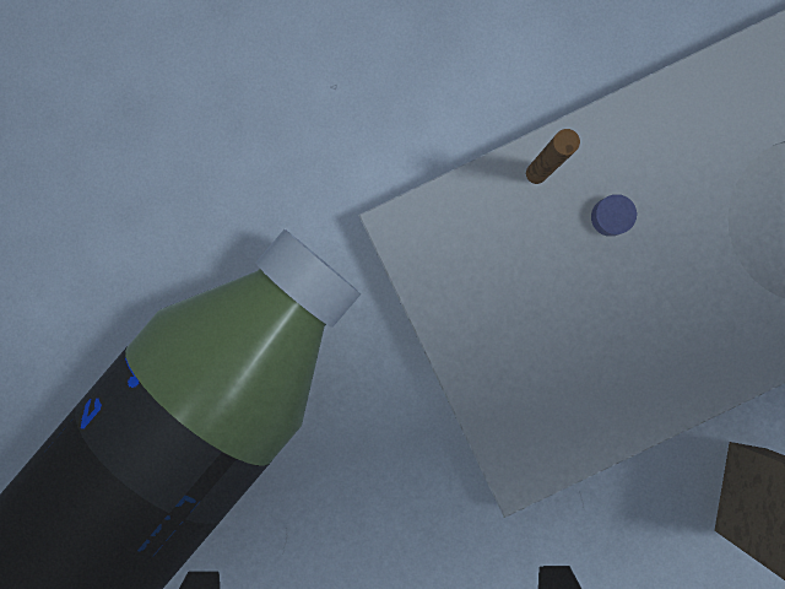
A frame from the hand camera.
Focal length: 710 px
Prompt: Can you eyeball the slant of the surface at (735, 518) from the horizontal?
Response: 90°

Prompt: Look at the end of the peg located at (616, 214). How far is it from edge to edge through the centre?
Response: 1.2 centimetres

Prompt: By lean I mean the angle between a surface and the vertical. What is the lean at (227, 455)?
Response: 50°

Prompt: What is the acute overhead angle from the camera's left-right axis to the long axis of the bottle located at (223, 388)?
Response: 49°

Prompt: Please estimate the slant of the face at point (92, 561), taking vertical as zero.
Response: 71°

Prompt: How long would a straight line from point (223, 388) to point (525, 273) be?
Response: 9.9 centimetres

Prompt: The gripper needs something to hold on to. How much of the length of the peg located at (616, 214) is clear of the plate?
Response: 0.6 centimetres

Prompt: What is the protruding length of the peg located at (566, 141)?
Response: 4.2 centimetres

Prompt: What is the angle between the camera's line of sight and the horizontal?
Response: 88°

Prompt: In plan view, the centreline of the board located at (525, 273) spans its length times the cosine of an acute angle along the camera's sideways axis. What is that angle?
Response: 26°

